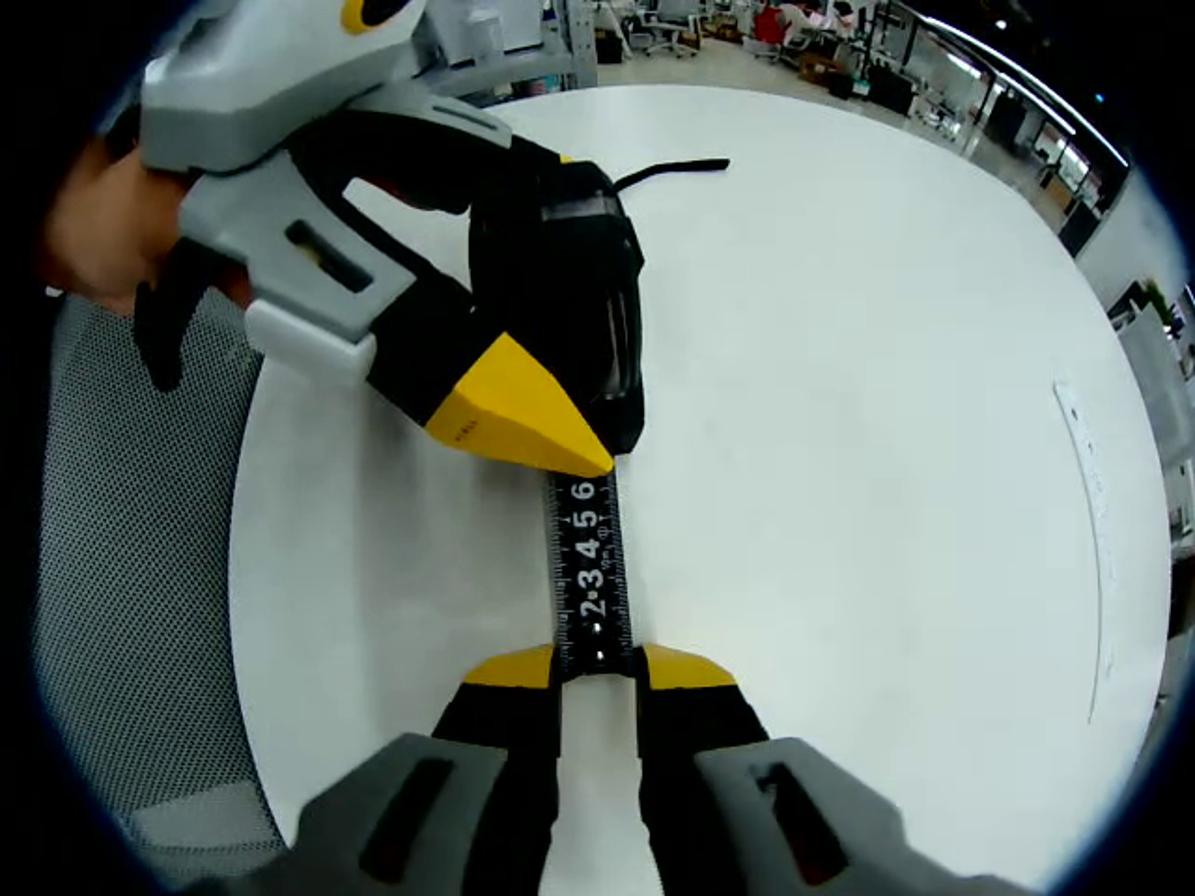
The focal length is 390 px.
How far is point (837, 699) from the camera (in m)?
0.111
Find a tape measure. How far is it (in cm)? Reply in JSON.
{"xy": [587, 568], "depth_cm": 12.0}
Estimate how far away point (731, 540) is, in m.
0.136
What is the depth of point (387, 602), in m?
0.134
